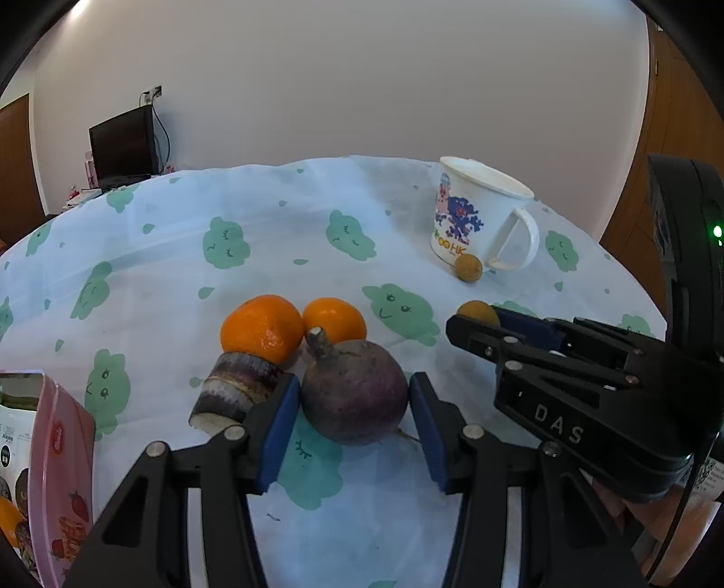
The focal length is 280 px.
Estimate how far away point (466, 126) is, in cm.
87.9
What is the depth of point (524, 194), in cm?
21.1
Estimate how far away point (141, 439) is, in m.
0.105
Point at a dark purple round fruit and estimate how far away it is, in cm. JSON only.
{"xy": [355, 398], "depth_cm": 10.2}
